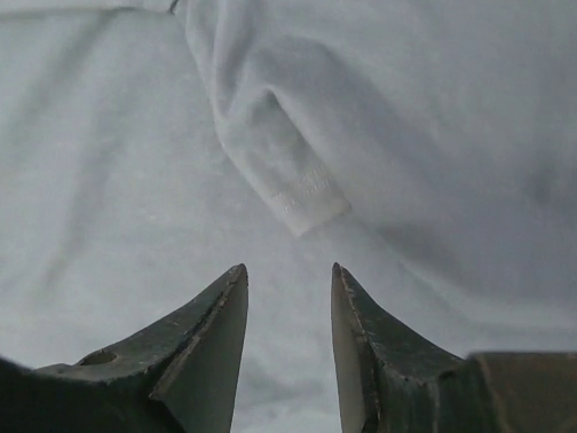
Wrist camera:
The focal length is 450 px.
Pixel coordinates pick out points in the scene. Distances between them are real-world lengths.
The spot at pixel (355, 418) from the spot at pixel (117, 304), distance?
Around 19.2 cm.
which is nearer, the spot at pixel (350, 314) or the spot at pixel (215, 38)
The spot at pixel (350, 314).
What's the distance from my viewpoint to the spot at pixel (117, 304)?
Around 24.1 cm.
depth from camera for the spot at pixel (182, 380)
Around 7.6 cm.
